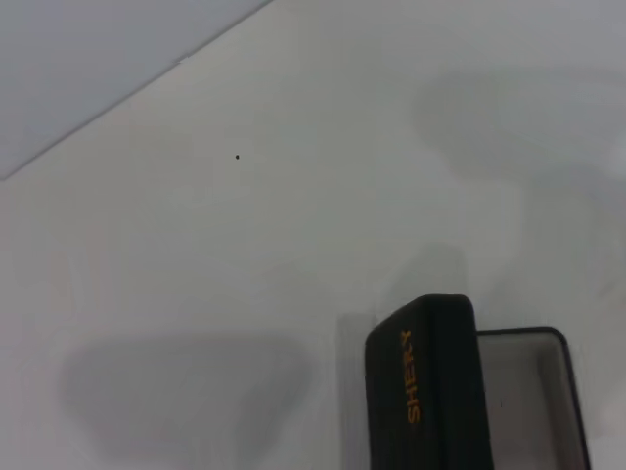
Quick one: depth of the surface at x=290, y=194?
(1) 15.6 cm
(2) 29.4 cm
2
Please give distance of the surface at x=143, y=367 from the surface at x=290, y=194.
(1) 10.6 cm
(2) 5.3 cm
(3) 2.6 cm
1
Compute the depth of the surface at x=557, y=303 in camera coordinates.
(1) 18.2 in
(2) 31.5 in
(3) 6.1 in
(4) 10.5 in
4
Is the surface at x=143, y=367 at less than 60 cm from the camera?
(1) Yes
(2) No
1
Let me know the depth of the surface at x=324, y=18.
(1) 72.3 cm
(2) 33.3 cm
2
